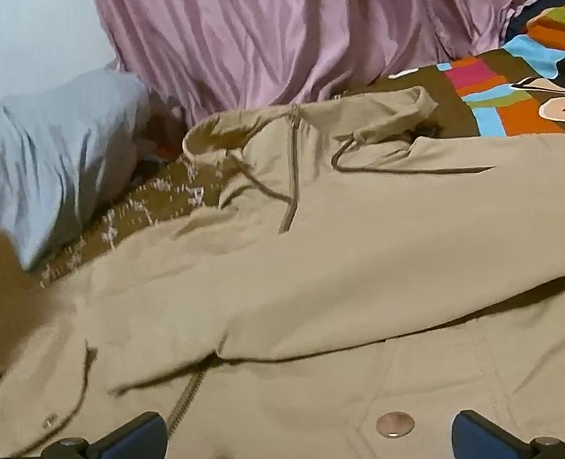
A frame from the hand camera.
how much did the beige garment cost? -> can't tell from a photo
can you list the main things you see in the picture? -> there's a beige hooded or collared jacket, a light blue-grey pillow or cushion, a pinkish-purple curtain, a patterned bed cover and the tips of a gripper.
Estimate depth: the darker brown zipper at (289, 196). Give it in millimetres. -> 441 mm
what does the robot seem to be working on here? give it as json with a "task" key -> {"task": "folding or straightening a garment"}
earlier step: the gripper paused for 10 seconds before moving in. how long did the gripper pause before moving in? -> it paused for 10 seconds.
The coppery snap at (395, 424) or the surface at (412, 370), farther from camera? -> the surface at (412, 370)
